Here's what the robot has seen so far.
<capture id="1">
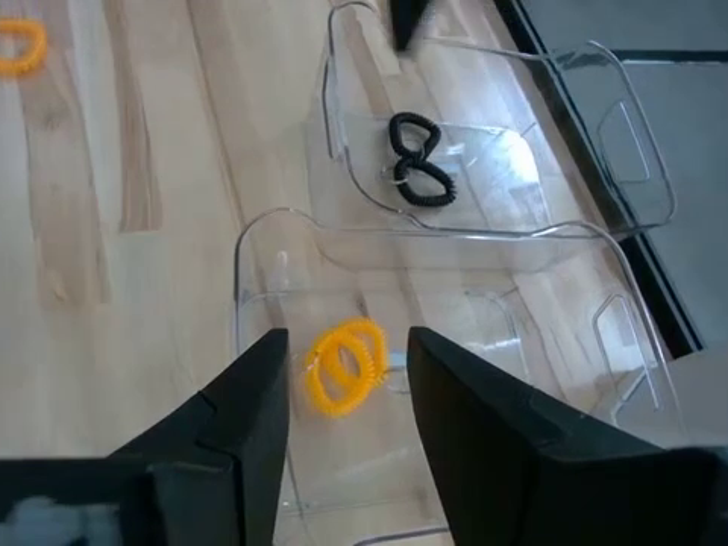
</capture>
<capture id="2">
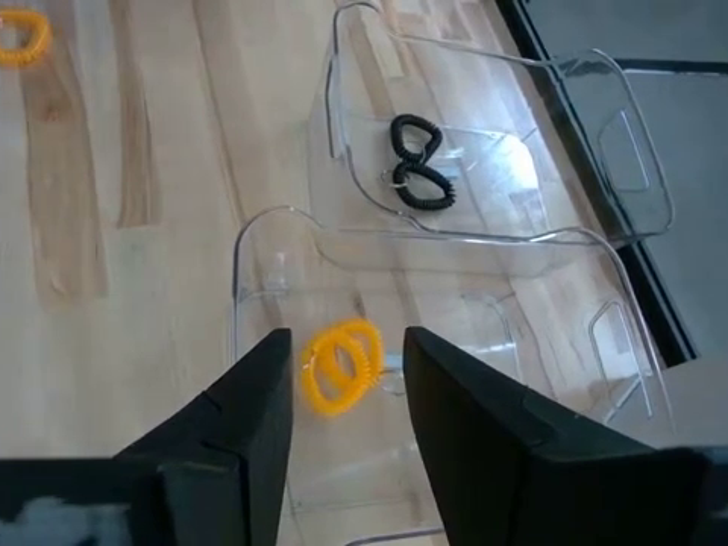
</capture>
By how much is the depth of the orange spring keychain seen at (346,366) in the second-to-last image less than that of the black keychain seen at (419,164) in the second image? 3.3 in
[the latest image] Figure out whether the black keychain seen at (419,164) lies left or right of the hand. right
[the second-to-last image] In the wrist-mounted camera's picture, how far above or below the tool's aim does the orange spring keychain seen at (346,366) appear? down 5.0 in
